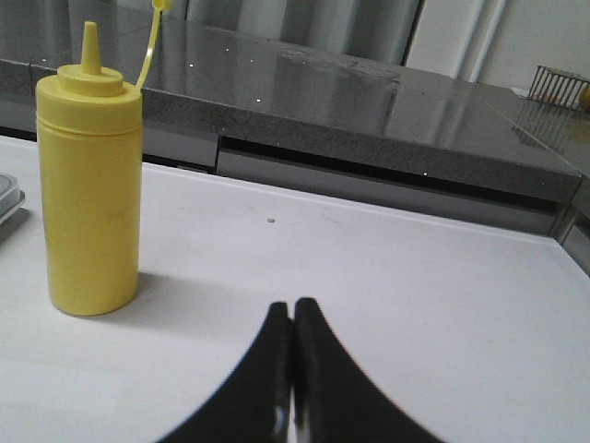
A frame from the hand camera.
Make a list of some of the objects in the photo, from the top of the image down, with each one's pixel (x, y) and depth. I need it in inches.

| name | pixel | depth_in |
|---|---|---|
| black wire rack | [563, 89] | 39.5 |
| yellow squeeze bottle | [89, 125] | 10.6 |

